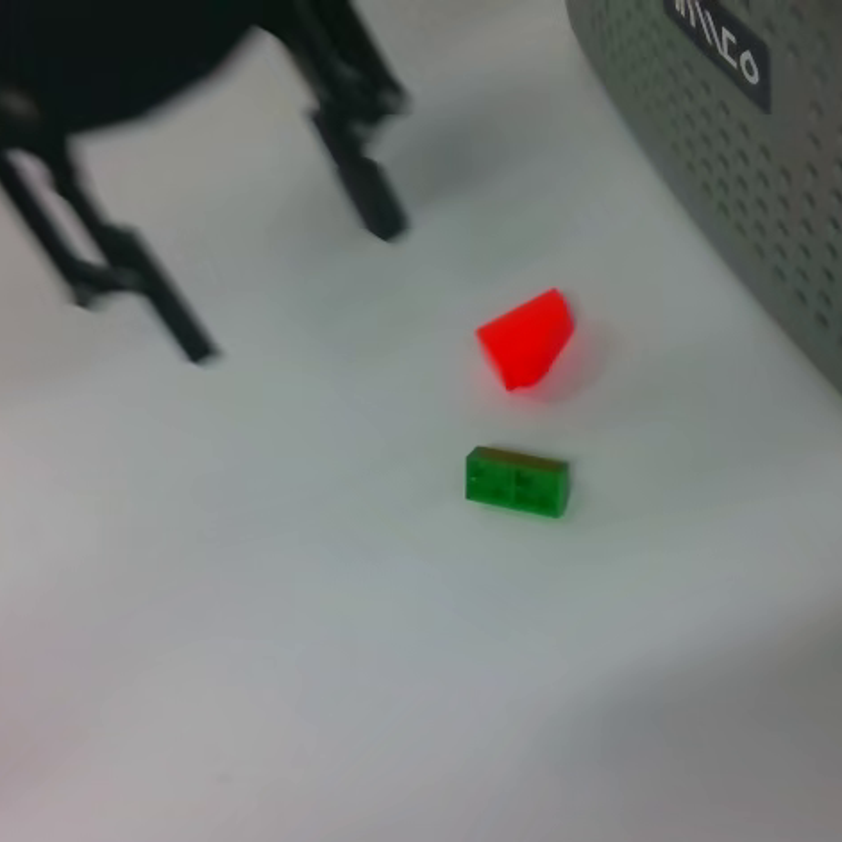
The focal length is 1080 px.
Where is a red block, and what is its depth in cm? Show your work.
Pixel: (526, 336)
Endpoints: (492, 365), (573, 320)
Size in the image = √((573 - 492)² + (365 - 320)²) = 93 px
Actual size ≈ 3.3 cm
Distance from the camera = focal length · actual size / size in the image = 1080 · 3.3 / 93 = 38.3 cm
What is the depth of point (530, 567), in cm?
33.5
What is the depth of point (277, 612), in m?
0.348
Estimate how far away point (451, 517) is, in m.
0.350
